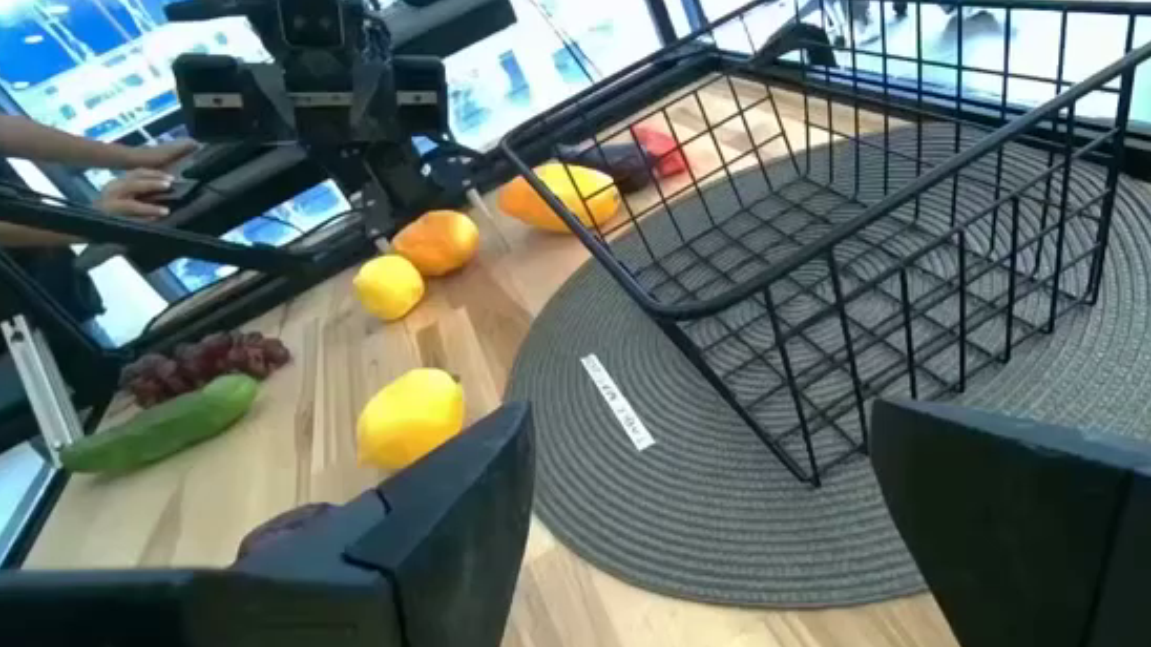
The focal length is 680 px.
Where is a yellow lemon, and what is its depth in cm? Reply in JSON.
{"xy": [412, 414], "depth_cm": 38.7}
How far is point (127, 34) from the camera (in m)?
3.06
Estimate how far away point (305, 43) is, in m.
0.52
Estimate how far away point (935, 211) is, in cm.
41.4
